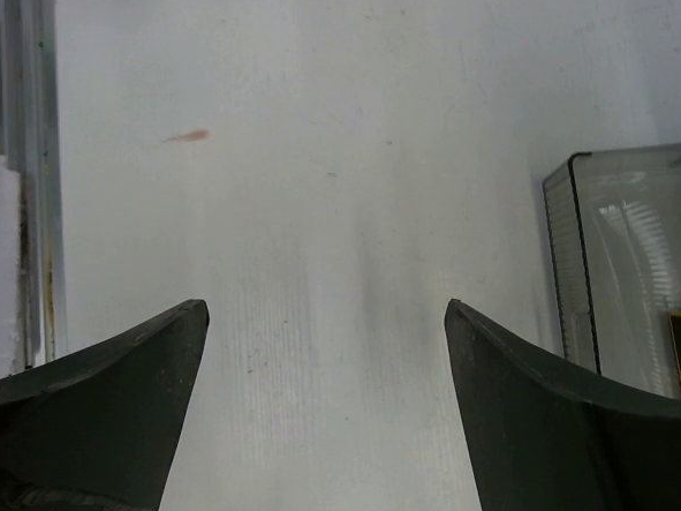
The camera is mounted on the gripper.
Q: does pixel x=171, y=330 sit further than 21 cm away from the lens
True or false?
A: False.
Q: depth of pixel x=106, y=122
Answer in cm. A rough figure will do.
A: Around 33 cm.
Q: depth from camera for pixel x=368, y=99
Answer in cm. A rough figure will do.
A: Around 31 cm.
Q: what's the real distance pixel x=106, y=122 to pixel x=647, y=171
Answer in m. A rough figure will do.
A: Around 0.38 m.
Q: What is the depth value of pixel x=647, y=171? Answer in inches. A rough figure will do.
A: Around 11 in.
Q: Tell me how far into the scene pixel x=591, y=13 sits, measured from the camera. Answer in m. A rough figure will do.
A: Around 0.30 m.
